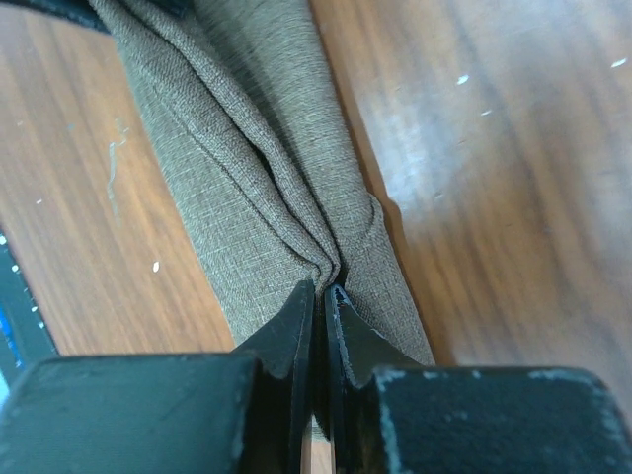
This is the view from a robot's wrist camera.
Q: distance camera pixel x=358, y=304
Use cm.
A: 13.9 cm
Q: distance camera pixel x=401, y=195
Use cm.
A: 13.3 cm
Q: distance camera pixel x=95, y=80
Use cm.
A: 19.3 cm
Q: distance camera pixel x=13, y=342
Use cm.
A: 33.1 cm
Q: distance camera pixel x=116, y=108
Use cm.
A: 19.1 cm
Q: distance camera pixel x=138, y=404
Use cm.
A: 3.1 cm
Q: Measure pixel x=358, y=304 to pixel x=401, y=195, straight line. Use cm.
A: 4.1 cm
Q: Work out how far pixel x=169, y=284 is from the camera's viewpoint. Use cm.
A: 21.0 cm
